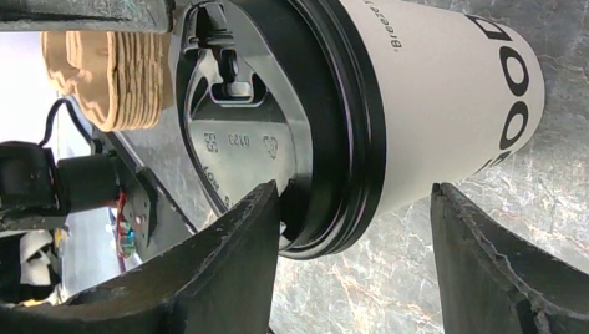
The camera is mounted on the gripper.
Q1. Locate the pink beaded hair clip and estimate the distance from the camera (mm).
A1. I can't see the pink beaded hair clip here.

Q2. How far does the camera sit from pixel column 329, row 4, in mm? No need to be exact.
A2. 135 mm.

